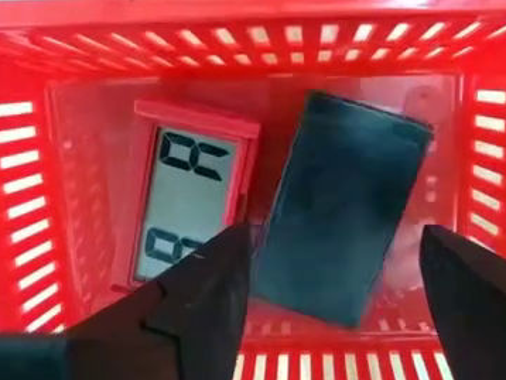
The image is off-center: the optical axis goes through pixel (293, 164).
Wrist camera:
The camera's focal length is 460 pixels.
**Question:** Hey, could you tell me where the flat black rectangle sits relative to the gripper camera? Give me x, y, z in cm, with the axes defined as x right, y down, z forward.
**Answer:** 1.2, 1.1, 12.5

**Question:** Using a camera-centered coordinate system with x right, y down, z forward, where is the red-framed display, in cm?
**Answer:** -3.1, 0.9, 13.0

